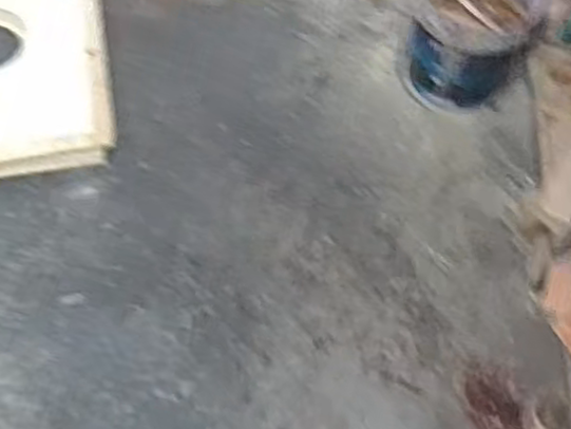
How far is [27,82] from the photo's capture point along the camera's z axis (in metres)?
1.679

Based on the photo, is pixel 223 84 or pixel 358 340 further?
pixel 223 84

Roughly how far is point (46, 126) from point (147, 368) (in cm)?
55.4

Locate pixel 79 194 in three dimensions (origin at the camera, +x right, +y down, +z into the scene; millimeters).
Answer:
(-396, -45, 1594)

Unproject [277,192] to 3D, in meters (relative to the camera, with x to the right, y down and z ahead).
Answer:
(-0.010, -0.047, 1.579)

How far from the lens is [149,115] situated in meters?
1.674

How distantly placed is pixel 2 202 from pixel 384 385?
0.822m

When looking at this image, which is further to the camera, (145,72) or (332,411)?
(145,72)

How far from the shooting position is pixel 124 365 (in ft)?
4.803

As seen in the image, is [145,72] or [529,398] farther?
[145,72]

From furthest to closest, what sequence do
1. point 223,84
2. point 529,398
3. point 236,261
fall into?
point 223,84 > point 236,261 > point 529,398

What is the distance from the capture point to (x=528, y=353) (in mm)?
1447

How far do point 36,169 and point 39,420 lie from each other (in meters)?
0.484

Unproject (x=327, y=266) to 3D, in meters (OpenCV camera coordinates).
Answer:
(0.091, 0.102, 1.538)

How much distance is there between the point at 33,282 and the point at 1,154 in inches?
11.23

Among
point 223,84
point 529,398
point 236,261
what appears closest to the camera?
point 529,398

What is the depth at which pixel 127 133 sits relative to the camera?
1.656 meters

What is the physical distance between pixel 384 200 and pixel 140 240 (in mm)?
498

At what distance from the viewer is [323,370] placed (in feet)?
4.757

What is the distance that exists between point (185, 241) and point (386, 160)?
459 millimetres

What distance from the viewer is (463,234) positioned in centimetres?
158.1

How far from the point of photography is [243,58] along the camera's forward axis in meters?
1.732

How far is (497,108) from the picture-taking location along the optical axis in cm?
164.4
